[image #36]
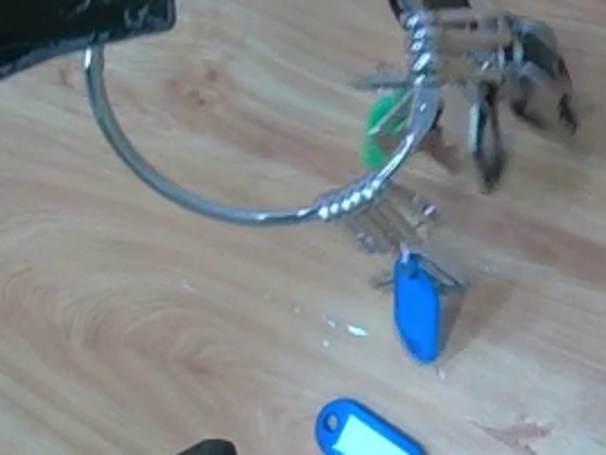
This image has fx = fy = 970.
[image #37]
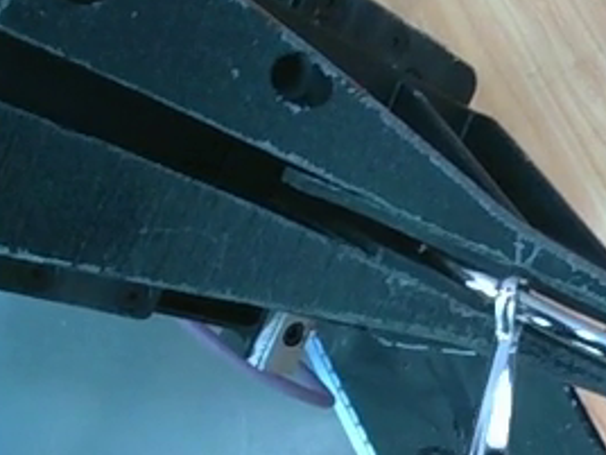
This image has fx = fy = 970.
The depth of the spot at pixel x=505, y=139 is 20 cm.
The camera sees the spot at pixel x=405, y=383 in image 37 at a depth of 51 cm.
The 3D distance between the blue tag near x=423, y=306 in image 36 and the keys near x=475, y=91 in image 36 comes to 9 cm.
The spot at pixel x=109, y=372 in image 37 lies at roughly 65 cm from the camera.
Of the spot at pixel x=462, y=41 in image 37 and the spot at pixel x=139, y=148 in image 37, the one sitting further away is the spot at pixel x=462, y=41 in image 37.
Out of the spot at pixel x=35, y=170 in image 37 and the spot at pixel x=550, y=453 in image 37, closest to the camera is the spot at pixel x=35, y=170 in image 37.
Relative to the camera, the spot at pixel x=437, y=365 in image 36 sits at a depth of 34 cm.
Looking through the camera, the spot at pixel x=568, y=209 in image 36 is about 32 cm away.
